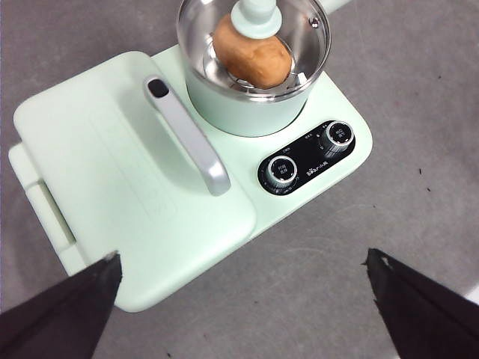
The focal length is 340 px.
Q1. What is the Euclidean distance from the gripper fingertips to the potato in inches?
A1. 11

